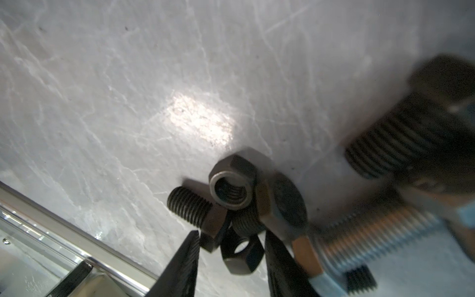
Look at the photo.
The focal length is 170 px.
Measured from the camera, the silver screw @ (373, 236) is 6.2 centimeters away.
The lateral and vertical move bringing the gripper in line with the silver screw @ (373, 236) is 5.3 centimeters right and 3.1 centimeters up.
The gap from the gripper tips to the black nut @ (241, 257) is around 1.7 centimeters.
